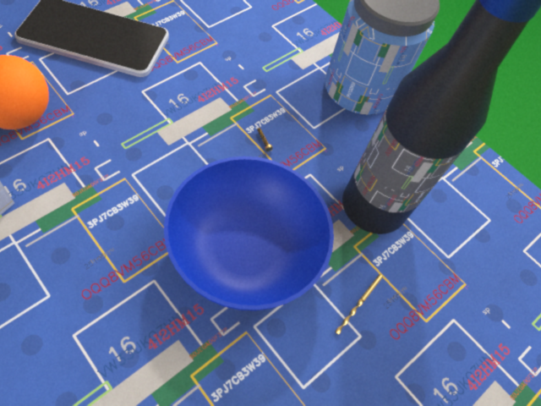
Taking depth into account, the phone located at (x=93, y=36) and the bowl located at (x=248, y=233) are 27.0 centimetres apart.
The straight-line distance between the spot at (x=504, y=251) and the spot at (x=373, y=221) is 12.5 centimetres.
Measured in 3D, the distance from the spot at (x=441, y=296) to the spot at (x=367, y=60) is 21.2 centimetres.
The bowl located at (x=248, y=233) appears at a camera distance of 40.6 centimetres.
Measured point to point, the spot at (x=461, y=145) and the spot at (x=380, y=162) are 5.8 centimetres apart.
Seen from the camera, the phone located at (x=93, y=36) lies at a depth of 48.8 centimetres.
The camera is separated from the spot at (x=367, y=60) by 43.0 centimetres.
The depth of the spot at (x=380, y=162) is 35.7 centimetres.
